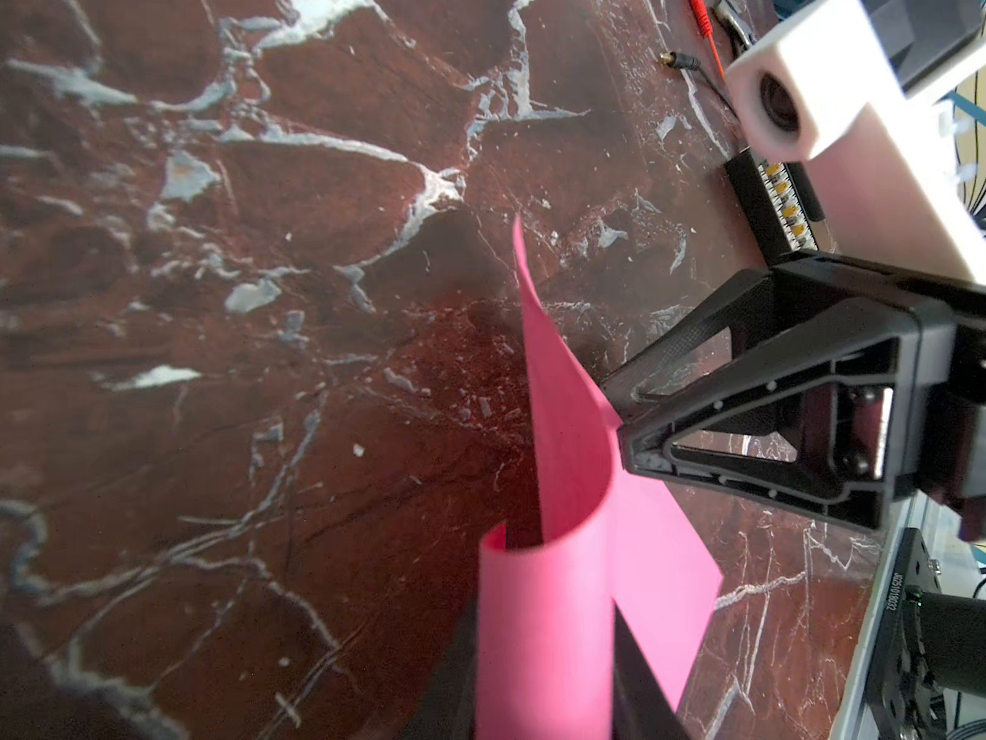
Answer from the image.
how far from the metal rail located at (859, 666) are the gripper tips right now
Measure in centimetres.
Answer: 33.0
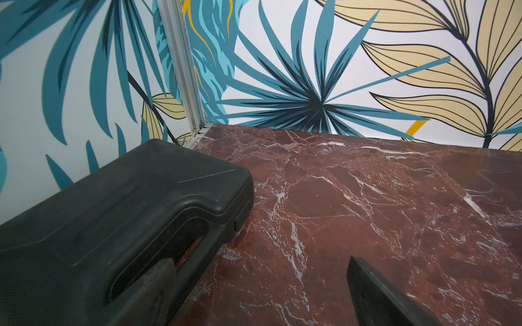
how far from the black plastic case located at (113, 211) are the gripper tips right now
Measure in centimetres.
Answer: 17.1
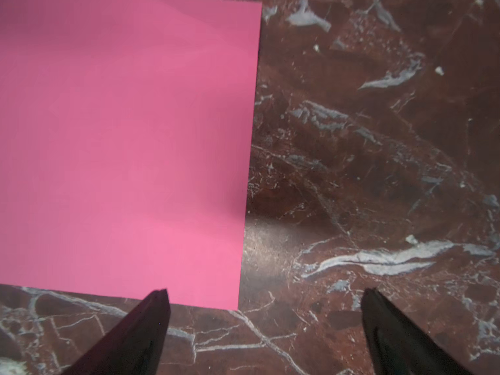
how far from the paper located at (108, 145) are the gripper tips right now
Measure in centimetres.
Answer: 13.4
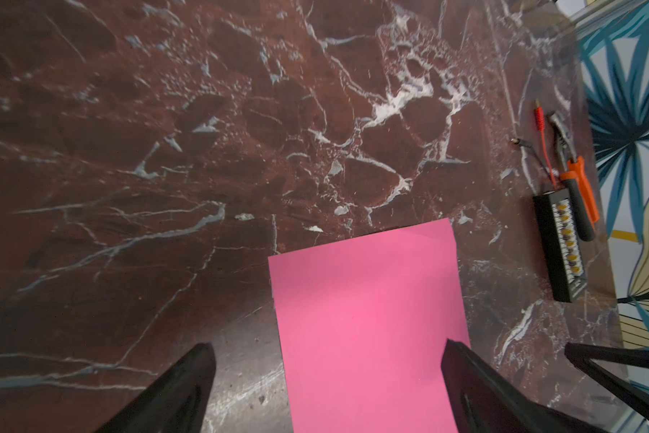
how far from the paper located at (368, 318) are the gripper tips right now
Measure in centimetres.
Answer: 10.7
